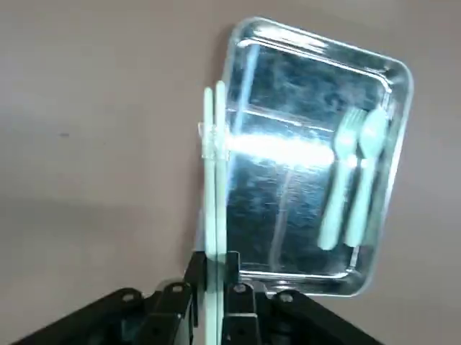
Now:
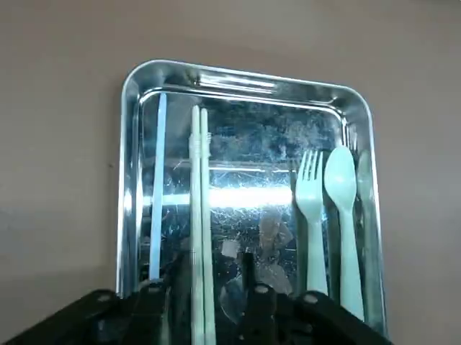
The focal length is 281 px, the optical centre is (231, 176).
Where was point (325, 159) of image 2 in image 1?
[365, 117]
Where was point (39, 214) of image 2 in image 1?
[164, 117]
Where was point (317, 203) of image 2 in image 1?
[350, 148]
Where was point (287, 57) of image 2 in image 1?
[357, 26]
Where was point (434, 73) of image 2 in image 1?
out of view
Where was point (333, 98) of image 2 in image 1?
[386, 68]
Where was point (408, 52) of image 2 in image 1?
out of view
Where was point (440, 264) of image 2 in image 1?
[432, 216]
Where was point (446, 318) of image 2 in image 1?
[423, 254]
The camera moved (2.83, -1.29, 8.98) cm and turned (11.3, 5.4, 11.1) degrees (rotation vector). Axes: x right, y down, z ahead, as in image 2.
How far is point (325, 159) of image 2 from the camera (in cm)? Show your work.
Match in image 1: (365, 117)
Lens distortion: small
Corrected for the turn = (365, 117) rotated by (-11.3, -5.4, -11.1) degrees = (323, 154)
Parallax in y = 154 − 159 = -5 px, too small to triangulate
Estimated depth ≈ 24.7 cm
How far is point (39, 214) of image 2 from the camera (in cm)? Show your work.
Match in image 1: (164, 117)
Lens distortion: small
Corrected for the turn = (164, 117) rotated by (-11.3, -5.4, -11.1) degrees = (132, 189)
Parallax in x = 132 − 39 = 93 px
Pixels from centre = 132 − 231 = -99 px
Depth = (focal length × move right − pixels from centre × move ahead) / parallax = (281 × 2.83 − (-99) × 8.98) / 93 = (795.23 − (-889.02)) / 93 = 1684.25 / 93 = 18.1 cm
